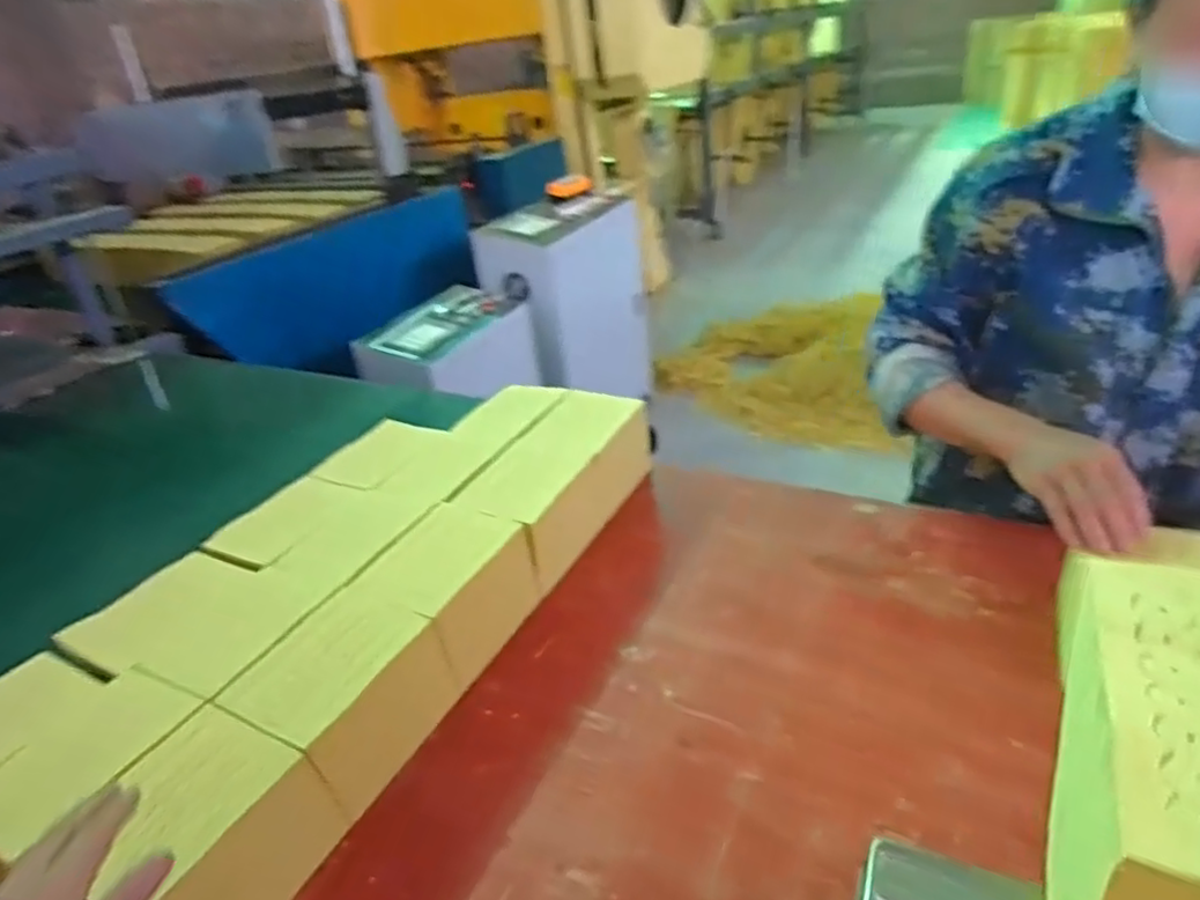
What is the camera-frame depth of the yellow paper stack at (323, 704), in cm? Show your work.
Edge pixels: (429, 619), (308, 758)
Physical span across the line of sight ≈ 17.7 cm
Span in the image = sqrt((429 - 308)^2 + (758 - 619)^2) = 184 px
Focal length ≈ 730 px
Depth = focal length * physical span / span in the image = 730 * 17.7 / 184 = 70.2 cm
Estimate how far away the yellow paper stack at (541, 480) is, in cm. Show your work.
Edge pixels: (642, 403), (542, 594)
Physical span across the line of sight ≈ 29.3 cm
Span in the image = sqrt((642 - 542)^2 + (594 - 403)^2) = 216 px
Depth = focal length * physical span / span in the image = 730 * 29.3 / 216 = 99.0 cm
